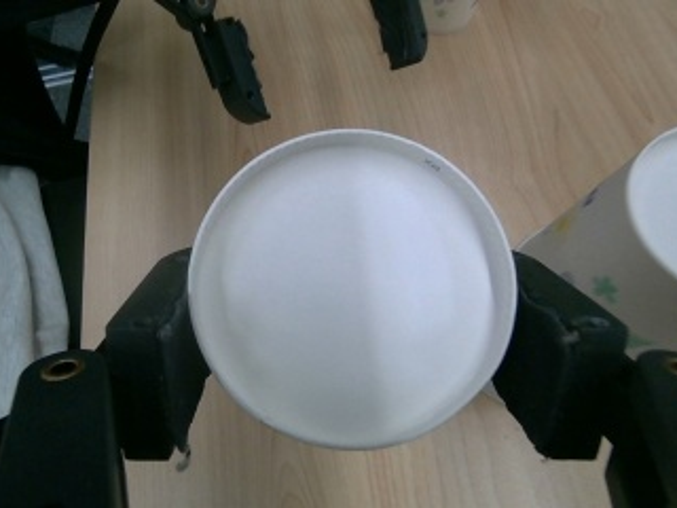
[request] distance from camera to point column 557, row 204, in centimetres?
[reply] Point column 557, row 204 sits about 31.3 centimetres away.
[request] Could you estimate how far point column 568, row 68 is from the camera, in centimetres?
[reply] Roughly 35.4 centimetres.
[request] How far is point column 149, row 447 from where the picture was taken, in centimetres?
[reply] About 7.1 centimetres.
[request] Point column 47, row 168 further away than point column 348, row 278?
[reply] yes
